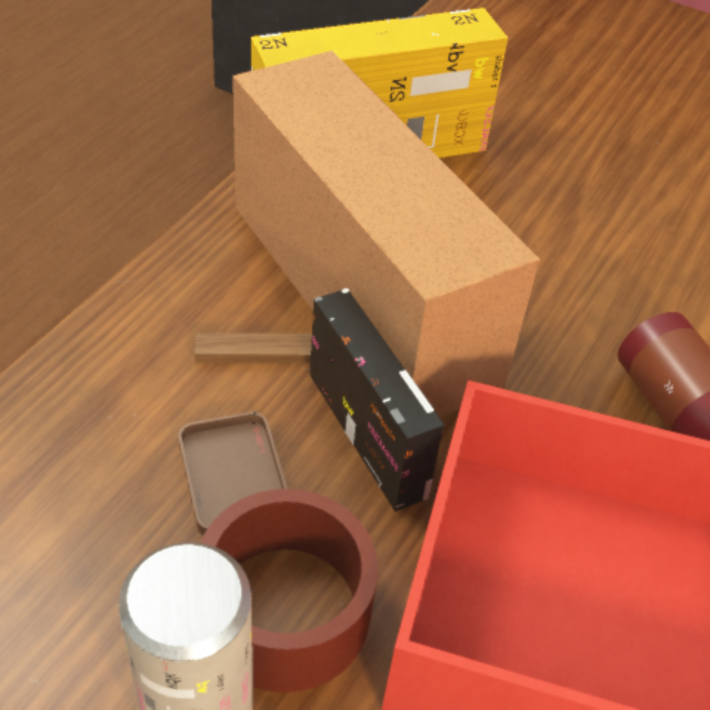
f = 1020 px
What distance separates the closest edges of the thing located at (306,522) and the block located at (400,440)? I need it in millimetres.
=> Around 45 mm.
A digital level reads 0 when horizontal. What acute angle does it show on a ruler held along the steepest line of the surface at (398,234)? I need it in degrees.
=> Around 0 deg.
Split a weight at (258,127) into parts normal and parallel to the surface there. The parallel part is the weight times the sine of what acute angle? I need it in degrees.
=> Around 90 deg.
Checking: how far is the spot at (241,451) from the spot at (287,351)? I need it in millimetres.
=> Around 83 mm.
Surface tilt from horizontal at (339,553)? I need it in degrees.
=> Around 90 deg.
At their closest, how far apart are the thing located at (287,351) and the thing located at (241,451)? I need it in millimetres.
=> Around 50 mm.
